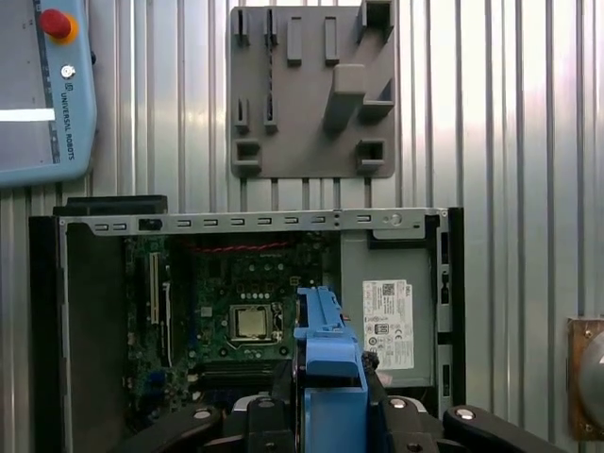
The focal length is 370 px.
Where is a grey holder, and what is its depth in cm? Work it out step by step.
Position in the image: (313, 82)
Edges: (229, 91), (395, 88)
Apparent size = √((395 − 229)² + (91 − 88)²) = 166 px
Real size ≈ 20.3 cm
Distance from the camera = focal length × real size / apparent size = 370 × 20.3 / 166 = 45.2 cm
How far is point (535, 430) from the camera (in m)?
0.481
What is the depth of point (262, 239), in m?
0.320
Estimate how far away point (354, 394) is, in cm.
12.5
